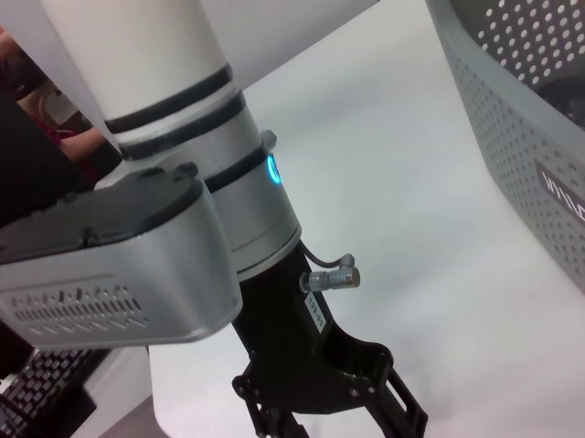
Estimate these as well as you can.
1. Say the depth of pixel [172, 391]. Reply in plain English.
Looks like 44.4 cm.
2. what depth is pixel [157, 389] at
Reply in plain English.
45.4 cm.
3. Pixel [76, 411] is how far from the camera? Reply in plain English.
The depth is 78.0 cm.
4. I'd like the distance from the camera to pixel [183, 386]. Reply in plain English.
Depth: 44.2 cm.
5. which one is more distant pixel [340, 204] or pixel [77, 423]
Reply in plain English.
I'd go with pixel [77, 423].
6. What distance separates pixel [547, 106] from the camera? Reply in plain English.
About 23.1 cm from the camera.
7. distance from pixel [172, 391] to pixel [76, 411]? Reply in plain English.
It's about 41.6 cm.
